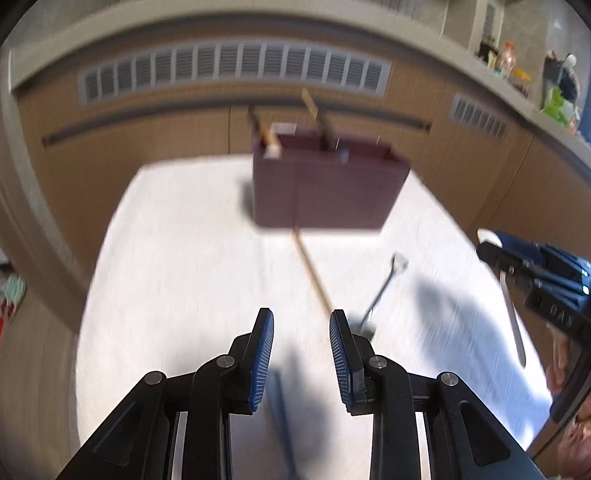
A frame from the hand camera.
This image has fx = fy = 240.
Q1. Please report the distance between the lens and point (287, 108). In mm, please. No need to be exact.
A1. 404 mm

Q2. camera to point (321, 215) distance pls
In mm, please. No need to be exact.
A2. 290 mm

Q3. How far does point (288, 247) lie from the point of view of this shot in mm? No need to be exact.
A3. 283 mm

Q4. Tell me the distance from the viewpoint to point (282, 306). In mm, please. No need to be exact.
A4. 226 mm

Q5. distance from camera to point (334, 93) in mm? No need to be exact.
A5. 390 mm

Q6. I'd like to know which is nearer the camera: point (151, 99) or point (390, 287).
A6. Point (390, 287)

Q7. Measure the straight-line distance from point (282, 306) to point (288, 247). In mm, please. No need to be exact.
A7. 80 mm

